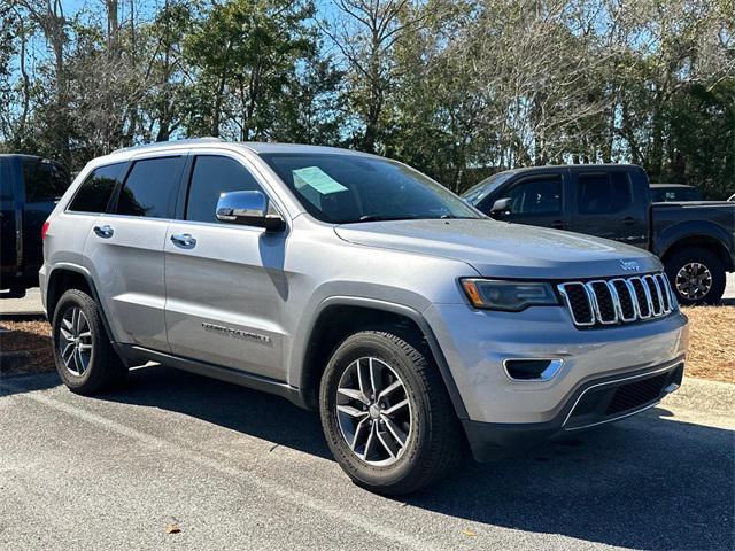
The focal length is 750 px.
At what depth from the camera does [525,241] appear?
3920 mm

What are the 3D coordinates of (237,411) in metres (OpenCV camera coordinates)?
(-0.95, 0.99, 5.45)

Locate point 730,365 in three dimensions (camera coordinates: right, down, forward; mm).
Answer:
(3048, 756, 6297)

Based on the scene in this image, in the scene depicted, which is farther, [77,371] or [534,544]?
[77,371]

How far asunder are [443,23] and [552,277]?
2369cm

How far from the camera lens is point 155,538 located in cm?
333

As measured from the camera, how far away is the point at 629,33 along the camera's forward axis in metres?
26.7

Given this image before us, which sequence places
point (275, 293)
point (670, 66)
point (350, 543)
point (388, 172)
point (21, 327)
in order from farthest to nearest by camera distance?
point (670, 66) → point (21, 327) → point (388, 172) → point (275, 293) → point (350, 543)

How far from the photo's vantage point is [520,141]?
22.8m

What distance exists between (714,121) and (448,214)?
29276 mm

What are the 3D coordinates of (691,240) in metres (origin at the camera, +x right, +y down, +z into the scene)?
(4.42, -0.48, 10.22)

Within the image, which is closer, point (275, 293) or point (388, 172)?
point (275, 293)

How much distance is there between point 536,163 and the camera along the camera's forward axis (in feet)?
75.4

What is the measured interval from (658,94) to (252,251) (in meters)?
29.2

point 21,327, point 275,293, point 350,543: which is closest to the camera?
point 350,543

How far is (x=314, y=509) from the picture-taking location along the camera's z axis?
12.1 feet

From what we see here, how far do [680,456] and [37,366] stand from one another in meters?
5.50

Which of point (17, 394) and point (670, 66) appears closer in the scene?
point (17, 394)

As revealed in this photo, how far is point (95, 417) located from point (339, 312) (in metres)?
2.29

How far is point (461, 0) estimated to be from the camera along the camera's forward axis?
82.6 feet

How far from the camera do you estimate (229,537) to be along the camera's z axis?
3.35 meters

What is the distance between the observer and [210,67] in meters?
24.3

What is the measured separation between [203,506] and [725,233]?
866 cm
